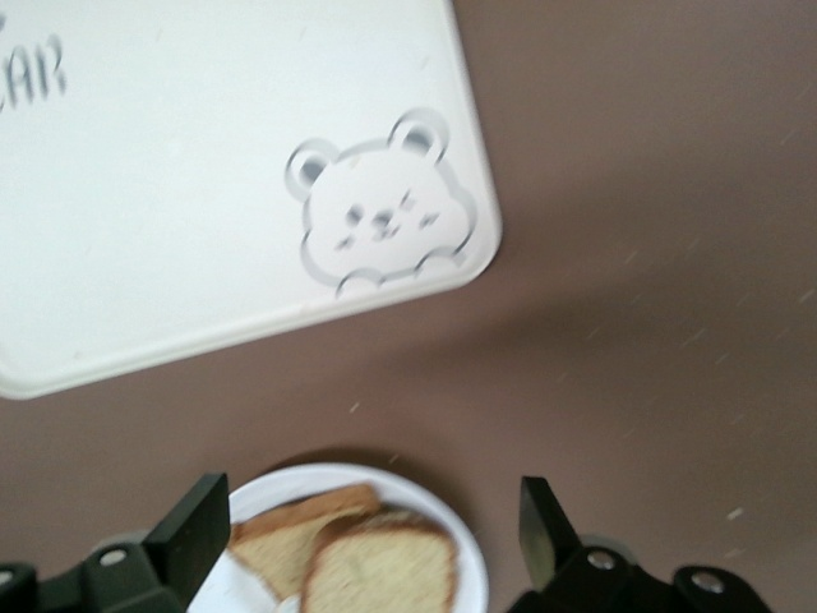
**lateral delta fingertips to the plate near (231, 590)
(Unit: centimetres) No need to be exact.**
left: 13cm

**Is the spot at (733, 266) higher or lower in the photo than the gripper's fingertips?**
higher

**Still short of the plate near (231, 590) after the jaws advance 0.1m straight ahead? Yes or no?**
yes

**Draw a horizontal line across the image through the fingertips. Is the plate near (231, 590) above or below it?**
below

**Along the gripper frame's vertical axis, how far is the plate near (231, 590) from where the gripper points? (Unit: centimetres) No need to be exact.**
down: 18cm

